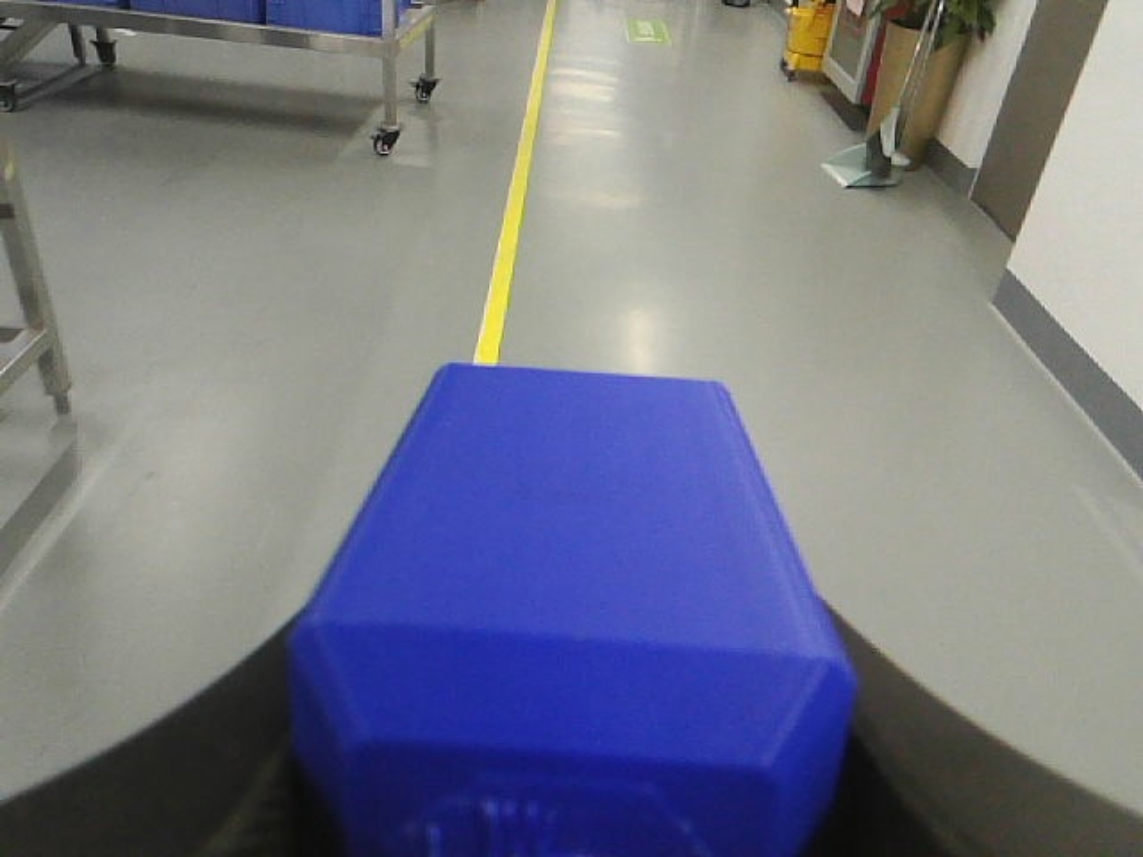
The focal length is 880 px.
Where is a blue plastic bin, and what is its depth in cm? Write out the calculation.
Location: (565, 647)
Edges: (304, 611), (825, 611)
Size in pixels = 825 − 304 = 521 px
Actual size ≈ 4.8 cm
Distance = focal length × actual size / size in pixels = 880 × 4.8 / 521 = 8.1 cm
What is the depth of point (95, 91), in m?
3.464
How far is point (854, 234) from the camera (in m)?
2.981
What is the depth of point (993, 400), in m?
2.166
